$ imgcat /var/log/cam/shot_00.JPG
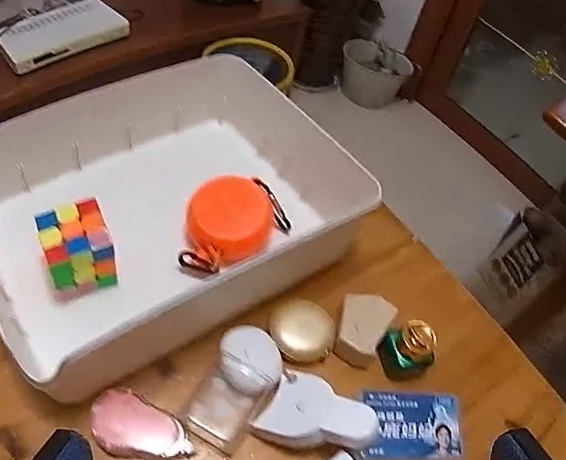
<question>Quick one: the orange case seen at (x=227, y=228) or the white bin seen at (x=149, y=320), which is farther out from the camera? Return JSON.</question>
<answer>{"estimate": "orange case"}</answer>
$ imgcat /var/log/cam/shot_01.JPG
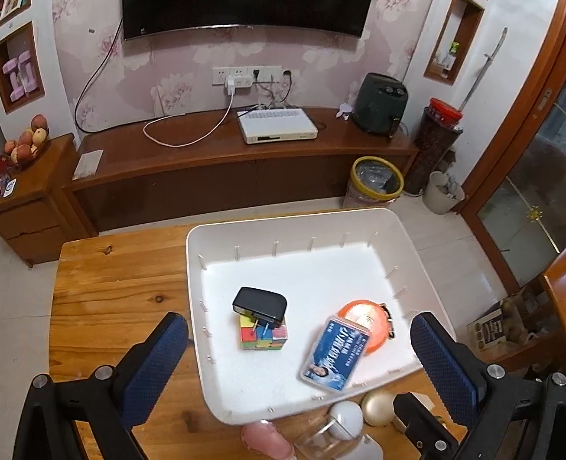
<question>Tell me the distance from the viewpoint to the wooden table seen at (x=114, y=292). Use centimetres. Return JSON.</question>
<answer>{"estimate_cm": 34.4}</answer>
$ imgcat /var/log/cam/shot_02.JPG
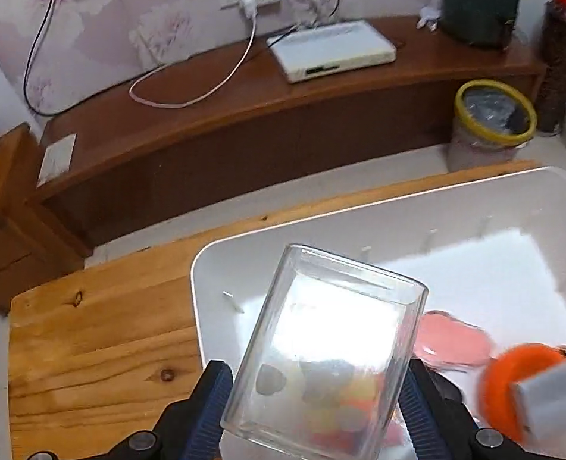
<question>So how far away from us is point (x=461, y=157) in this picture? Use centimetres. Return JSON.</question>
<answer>{"estimate_cm": 104.9}</answer>
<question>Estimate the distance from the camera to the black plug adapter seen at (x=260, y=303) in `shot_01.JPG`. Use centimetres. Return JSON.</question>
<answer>{"estimate_cm": 28.8}</answer>
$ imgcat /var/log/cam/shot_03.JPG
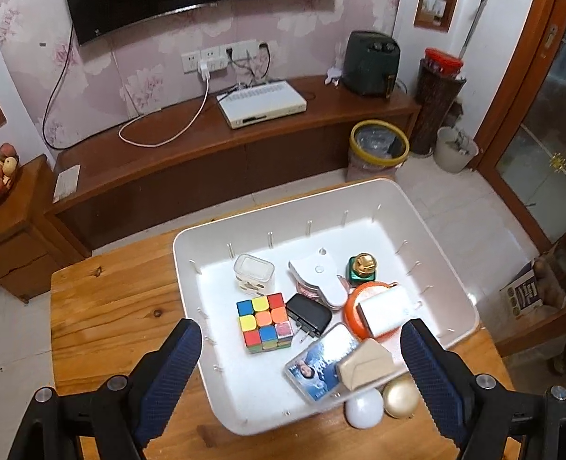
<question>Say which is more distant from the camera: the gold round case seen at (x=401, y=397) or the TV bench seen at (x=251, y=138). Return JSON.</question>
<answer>{"estimate": "TV bench"}</answer>
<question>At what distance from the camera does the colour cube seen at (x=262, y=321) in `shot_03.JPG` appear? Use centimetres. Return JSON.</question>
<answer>{"estimate_cm": 30.7}</answer>
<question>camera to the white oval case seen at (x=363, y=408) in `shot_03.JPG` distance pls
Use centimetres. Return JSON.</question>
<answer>{"estimate_cm": 27.6}</answer>
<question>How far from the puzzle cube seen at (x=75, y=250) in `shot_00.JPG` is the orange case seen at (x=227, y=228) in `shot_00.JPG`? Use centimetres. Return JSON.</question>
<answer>{"estimate_cm": 12.6}</answer>
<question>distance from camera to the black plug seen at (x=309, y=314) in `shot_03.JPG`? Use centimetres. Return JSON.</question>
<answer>{"estimate_cm": 34.1}</answer>
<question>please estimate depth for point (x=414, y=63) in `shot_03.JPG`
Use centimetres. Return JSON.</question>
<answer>{"estimate_cm": 131.1}</answer>
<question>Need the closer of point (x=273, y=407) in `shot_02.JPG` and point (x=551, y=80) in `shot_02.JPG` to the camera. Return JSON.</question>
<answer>{"estimate": "point (x=273, y=407) in `shot_02.JPG`"}</answer>
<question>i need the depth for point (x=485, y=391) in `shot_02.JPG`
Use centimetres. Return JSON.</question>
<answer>{"estimate_cm": 21.7}</answer>
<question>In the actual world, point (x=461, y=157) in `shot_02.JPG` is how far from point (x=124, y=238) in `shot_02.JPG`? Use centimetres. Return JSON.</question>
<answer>{"estimate_cm": 116.5}</answer>
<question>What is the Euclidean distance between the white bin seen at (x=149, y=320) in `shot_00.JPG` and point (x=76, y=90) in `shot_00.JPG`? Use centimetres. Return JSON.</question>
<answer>{"estimate_cm": 102.5}</answer>
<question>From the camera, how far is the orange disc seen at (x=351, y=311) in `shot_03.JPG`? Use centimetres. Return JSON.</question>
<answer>{"estimate_cm": 33.2}</answer>
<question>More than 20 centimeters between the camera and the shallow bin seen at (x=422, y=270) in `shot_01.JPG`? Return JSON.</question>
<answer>{"estimate": true}</answer>
